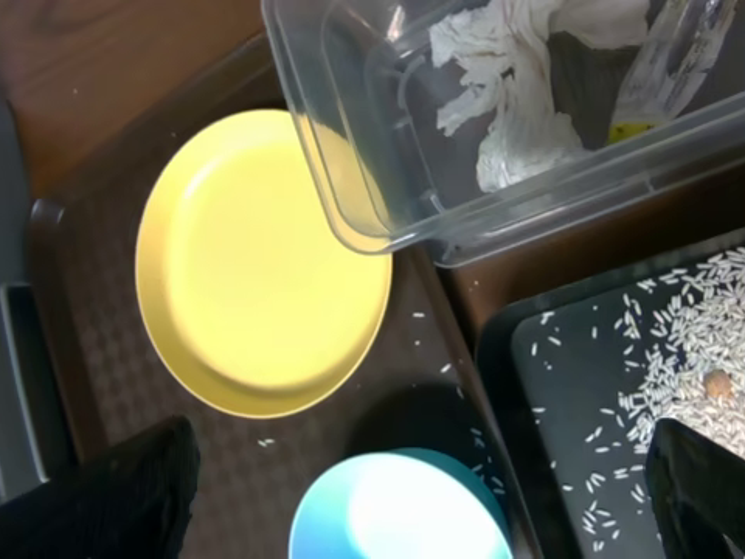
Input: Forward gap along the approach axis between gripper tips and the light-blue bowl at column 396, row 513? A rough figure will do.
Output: 13 cm.
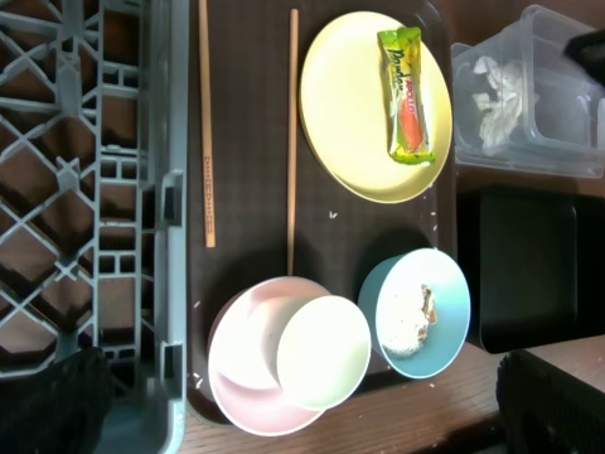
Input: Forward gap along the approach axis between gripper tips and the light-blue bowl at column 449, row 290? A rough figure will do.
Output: 28 cm.
